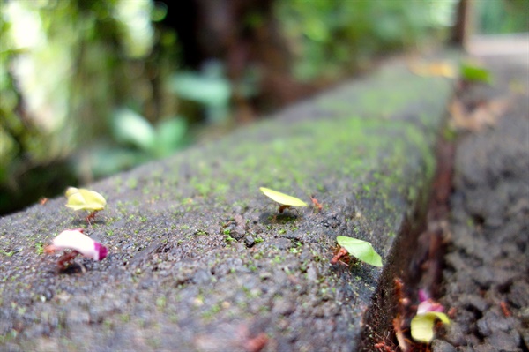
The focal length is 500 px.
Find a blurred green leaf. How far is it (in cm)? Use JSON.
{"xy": [201, 88], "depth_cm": 59.5}
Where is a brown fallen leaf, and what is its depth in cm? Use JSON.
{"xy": [477, 114], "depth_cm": 44.4}
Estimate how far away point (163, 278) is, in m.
0.189
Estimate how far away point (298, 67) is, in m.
0.667
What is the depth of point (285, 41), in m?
0.655
